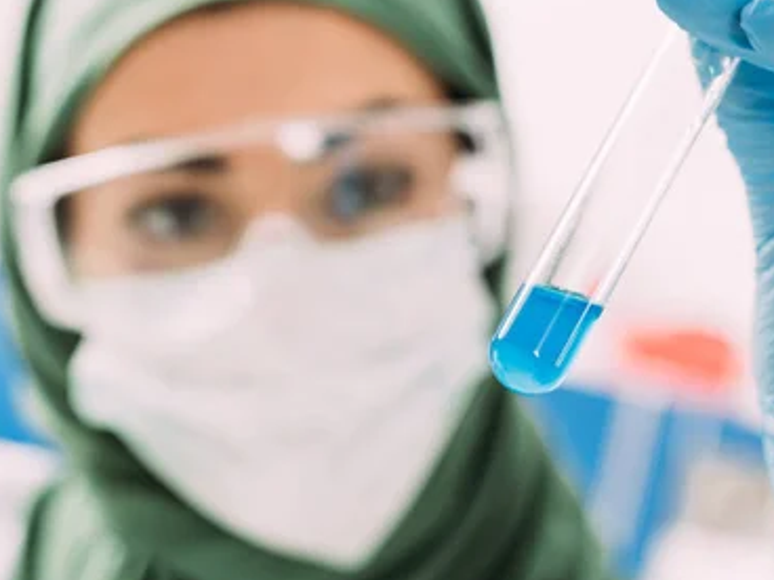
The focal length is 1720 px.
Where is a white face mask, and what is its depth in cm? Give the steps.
Pixel: (295, 381)
Opposite edges: (80, 415), (484, 347)
Size in pixels = √((484 - 80)² + (415 - 347)²) = 410 px
True size ≈ 12.7 cm
Depth = focal length × true size / size in pixels = 1720 × 12.7 / 410 = 53.3 cm
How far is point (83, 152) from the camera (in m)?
0.547
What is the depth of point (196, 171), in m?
0.527
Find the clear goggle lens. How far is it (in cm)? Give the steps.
Pixel: (251, 190)
Opposite edges: (15, 232), (503, 152)
Size in pixels = √((503 - 15)² + (232 - 152)²) = 495 px
True size ≈ 15.6 cm
Depth = focal length × true size / size in pixels = 1720 × 15.6 / 495 = 54.2 cm
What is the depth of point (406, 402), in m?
0.541
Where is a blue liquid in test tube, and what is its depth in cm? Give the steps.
Pixel: (541, 339)
Opposite edges: (505, 385), (577, 293)
Size in pixels = √((577 - 505)² + (385 - 293)²) = 117 px
True size ≈ 2.4 cm
Depth = focal length × true size / size in pixels = 1720 × 2.4 / 117 = 35.3 cm
